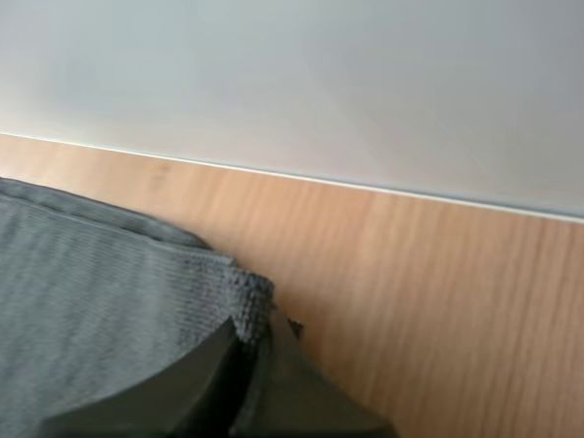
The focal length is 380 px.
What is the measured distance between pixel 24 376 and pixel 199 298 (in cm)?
11.4

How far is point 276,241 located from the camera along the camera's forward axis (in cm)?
16.0

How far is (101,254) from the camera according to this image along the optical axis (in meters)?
0.203

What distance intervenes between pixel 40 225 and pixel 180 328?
15.5 centimetres

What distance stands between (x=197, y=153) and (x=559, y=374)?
17.5 cm

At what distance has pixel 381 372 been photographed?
0.119 meters

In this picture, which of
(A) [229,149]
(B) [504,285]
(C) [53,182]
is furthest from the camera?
(C) [53,182]

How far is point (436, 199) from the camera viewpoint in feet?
0.432

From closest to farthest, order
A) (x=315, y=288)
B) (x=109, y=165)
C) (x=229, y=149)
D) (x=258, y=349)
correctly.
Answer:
1. (x=258, y=349)
2. (x=315, y=288)
3. (x=229, y=149)
4. (x=109, y=165)

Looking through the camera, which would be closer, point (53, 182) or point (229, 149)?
point (229, 149)

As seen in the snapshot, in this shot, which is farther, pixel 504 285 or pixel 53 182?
pixel 53 182

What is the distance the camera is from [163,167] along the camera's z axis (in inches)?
8.67

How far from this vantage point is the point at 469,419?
0.103 m

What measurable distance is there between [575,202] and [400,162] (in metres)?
0.054

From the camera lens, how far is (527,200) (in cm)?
11.3

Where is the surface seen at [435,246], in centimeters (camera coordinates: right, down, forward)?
(4.8, 0.9, 12.6)

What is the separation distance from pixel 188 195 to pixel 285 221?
0.065m

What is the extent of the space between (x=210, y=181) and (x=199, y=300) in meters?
0.067

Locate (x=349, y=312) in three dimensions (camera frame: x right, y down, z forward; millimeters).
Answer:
(20, 33, 132)

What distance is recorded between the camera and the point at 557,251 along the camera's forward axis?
108 mm

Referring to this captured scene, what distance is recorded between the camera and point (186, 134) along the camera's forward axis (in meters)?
0.186

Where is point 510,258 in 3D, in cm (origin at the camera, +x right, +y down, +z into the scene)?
(6.7, 1.2, 11.3)

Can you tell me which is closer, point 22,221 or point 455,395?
point 455,395
